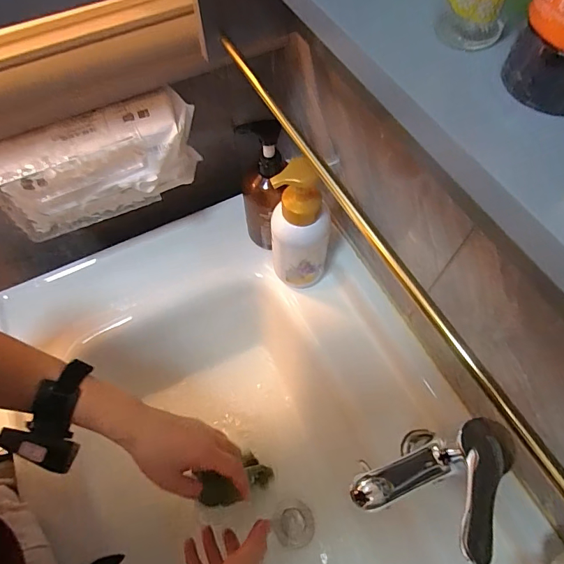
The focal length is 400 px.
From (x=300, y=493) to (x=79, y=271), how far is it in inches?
18.10

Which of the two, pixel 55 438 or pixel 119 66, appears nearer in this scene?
pixel 55 438

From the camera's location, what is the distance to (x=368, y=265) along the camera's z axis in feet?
1.780

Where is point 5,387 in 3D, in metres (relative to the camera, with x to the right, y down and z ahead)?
(-0.263, 0.098, 0.369)

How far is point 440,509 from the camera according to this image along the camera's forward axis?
0.551 metres

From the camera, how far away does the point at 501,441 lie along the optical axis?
342 mm

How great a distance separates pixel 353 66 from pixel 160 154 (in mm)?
314

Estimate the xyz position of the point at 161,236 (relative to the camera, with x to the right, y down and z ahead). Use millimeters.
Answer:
(-192, -75, 620)

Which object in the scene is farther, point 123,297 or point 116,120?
point 123,297

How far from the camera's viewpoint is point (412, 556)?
54.3cm

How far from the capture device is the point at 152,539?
0.457 metres

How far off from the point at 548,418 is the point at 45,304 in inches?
24.54

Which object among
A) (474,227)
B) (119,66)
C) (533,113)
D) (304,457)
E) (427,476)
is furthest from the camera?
(304,457)

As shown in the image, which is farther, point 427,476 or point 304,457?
point 304,457

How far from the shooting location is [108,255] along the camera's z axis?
605mm

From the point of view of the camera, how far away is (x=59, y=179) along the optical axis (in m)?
0.434

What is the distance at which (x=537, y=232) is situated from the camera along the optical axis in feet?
0.521

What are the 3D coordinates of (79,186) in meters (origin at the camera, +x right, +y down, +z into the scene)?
(-0.238, -0.114, 0.452)

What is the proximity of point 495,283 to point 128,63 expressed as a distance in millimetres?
431

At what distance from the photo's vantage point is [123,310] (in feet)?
1.982

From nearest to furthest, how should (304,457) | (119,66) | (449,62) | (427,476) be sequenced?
(449,62), (427,476), (119,66), (304,457)

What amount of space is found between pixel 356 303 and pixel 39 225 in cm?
42.0

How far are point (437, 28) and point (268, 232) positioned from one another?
376 millimetres
